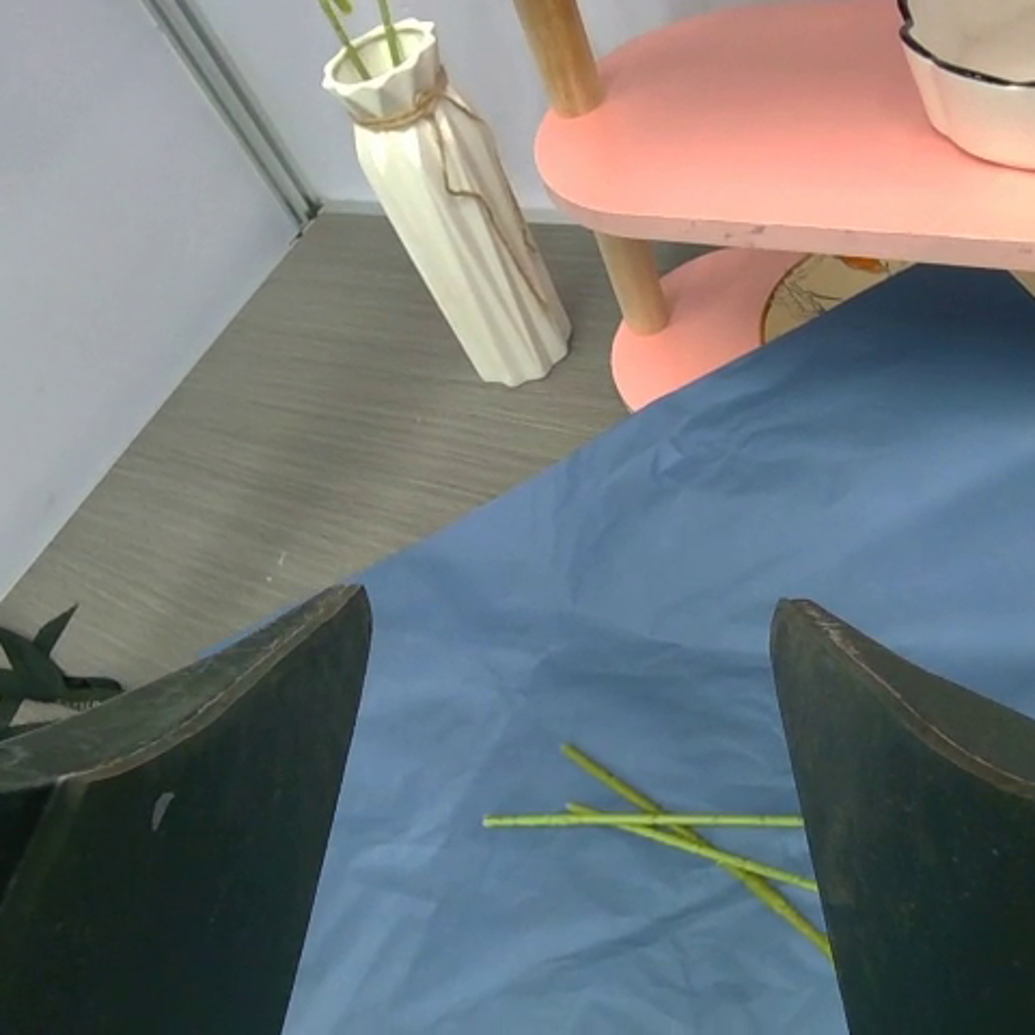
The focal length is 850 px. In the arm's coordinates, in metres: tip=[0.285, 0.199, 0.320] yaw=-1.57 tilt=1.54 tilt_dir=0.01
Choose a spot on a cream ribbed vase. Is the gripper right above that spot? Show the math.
Cream ribbed vase: at (428, 152)
Spot straight below the gripper: (781, 951)
Offset right in the image ≈ -0.119 m
Offset up in the image ≈ 0.384 m
Image right, in the arm's axes = (cos(yaw), sin(yaw)) = (cos(-1.57), sin(-1.57)) = (0.001, -1.000)
Image up, in the arm's axes = (-sin(yaw), cos(yaw)) = (1.000, 0.001)
Move = offset right * image right + offset up * image up = -0.119 * (0.001, -1.000) + 0.384 * (1.000, 0.001) = (0.384, 0.119) m
Goal = tip + move = (0.285, 0.199) + (0.384, 0.119) = (0.669, 0.318) m
Length of the move = sqrt(0.384^2 + 0.119^2) = 0.402 m
Lined up (within 0.02 m)? 0.402 >= 0.02, so no
